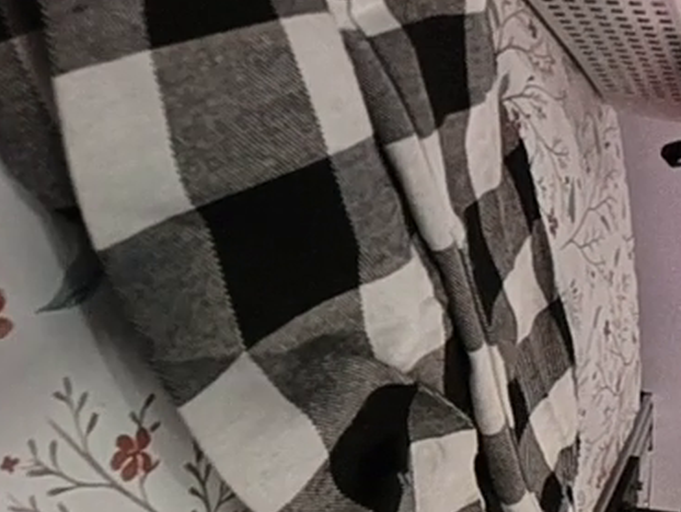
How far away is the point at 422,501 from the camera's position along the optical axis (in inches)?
8.03

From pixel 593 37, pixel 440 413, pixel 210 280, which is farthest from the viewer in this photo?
pixel 593 37

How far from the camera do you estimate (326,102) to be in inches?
5.98

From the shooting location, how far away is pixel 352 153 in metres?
0.158

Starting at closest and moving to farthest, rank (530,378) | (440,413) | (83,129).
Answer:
(83,129) → (440,413) → (530,378)

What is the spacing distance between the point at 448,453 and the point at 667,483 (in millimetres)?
652

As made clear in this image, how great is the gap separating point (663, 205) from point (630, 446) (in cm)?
24.8

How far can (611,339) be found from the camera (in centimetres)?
51.0

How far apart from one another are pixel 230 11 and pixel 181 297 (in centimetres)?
6.4

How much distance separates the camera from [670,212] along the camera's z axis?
1.960ft

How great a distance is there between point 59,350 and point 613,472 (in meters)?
0.557

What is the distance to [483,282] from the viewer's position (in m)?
0.248

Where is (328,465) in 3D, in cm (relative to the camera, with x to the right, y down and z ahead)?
(-0.2, 5.3, 15.3)

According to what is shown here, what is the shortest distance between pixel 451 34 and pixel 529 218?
0.112 m

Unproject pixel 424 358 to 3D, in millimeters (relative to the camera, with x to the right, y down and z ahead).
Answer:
(27, 32, 196)

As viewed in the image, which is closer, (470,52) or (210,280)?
(210,280)

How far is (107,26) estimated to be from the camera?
0.107 m

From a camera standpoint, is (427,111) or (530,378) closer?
(427,111)

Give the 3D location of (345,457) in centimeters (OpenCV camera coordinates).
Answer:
(0.2, 5.4, 16.2)

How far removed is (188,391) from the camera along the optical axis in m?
0.127

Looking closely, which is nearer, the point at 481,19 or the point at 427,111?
the point at 427,111

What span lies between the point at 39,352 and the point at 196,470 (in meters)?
0.055

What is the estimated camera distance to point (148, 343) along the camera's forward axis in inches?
4.83
